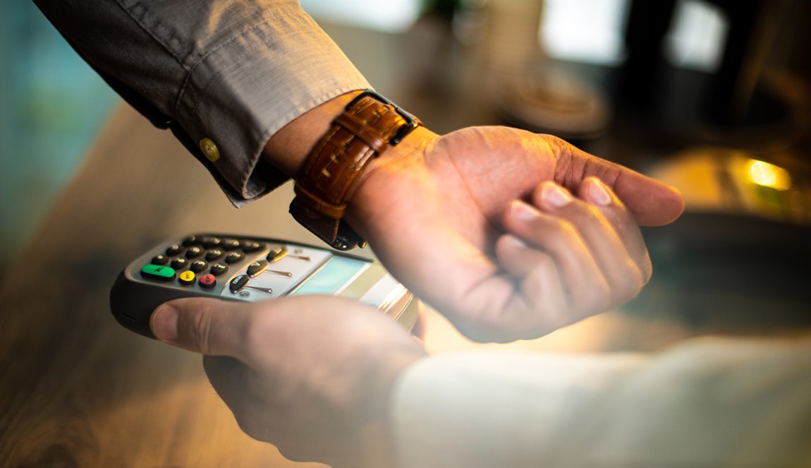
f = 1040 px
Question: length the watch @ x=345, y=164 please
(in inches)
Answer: 2.8 in.

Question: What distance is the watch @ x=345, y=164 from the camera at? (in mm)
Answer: 484 mm.

